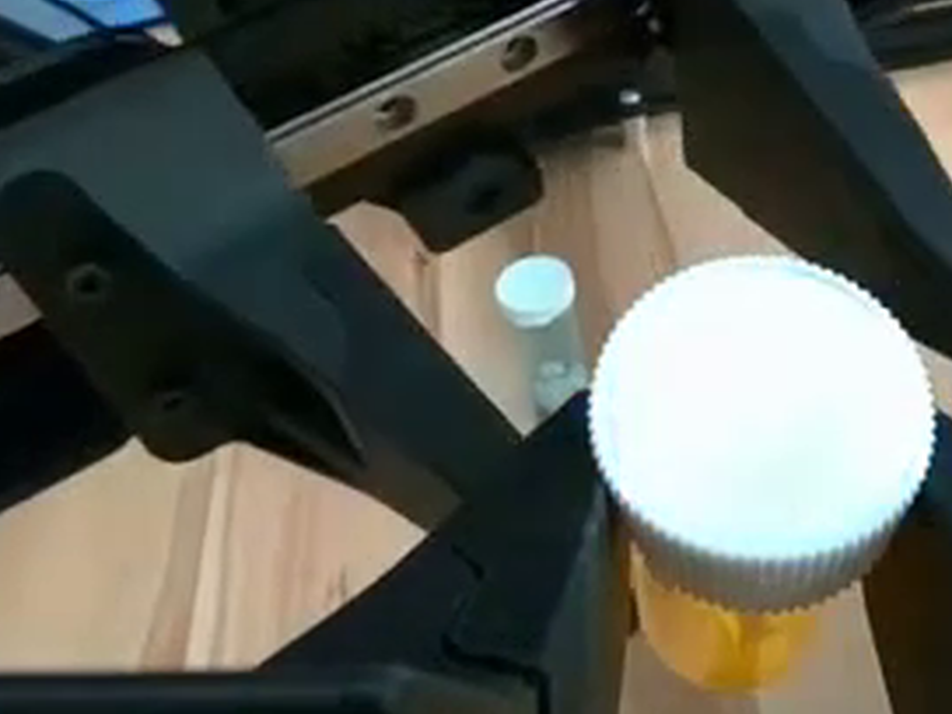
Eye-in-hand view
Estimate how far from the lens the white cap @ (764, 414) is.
8.7 cm
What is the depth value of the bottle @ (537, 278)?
39.5 cm
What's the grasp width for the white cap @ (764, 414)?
2.6 cm
